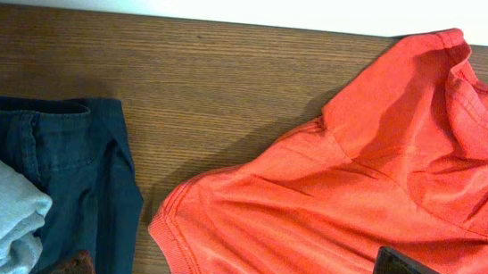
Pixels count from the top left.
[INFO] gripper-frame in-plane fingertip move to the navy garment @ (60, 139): Left by 0.114 meters, then up by 0.002 meters
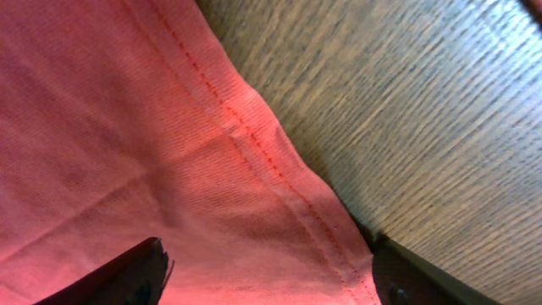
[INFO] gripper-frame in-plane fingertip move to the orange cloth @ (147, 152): Left by 0.037 meters, then up by 0.036 meters
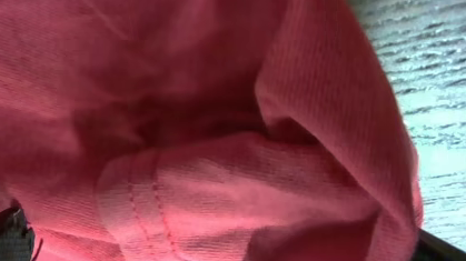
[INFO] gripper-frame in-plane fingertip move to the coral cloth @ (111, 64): Left by 0.020 meters, then up by 0.042 meters
